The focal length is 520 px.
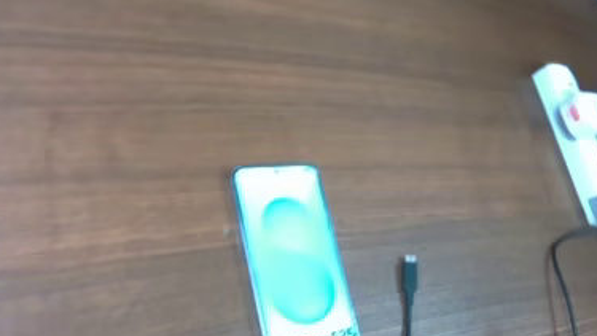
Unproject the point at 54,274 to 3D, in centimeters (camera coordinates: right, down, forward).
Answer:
(-14.0, 6.2, 30.9)

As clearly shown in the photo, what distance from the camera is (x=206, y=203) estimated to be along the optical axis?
0.368 meters

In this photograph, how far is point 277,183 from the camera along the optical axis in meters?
0.391

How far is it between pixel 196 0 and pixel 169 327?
0.264 meters

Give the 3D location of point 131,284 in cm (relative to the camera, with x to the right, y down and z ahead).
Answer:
(-10.2, 7.2, 32.4)

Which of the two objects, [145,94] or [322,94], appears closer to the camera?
[145,94]

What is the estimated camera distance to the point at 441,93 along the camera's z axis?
0.535 meters

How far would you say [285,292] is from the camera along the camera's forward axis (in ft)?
1.168

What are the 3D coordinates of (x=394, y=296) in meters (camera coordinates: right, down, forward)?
(0.076, 0.103, 0.402)

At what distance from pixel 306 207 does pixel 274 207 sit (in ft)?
0.085

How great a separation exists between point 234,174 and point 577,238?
0.391m

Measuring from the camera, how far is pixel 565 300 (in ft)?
1.554

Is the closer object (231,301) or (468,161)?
(231,301)

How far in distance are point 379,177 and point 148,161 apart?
0.192m

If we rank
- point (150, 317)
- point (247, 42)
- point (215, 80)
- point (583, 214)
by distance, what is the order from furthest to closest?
1. point (583, 214)
2. point (247, 42)
3. point (215, 80)
4. point (150, 317)

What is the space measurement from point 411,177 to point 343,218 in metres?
0.091

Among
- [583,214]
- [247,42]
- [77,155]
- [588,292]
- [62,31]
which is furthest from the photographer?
[583,214]

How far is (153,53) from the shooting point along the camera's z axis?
403 mm

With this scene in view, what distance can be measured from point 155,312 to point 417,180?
0.256 m

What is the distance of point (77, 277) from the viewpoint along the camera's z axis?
313 mm

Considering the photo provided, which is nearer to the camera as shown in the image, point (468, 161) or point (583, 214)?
point (468, 161)

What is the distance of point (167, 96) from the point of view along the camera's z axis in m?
0.392

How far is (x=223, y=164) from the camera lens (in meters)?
0.387
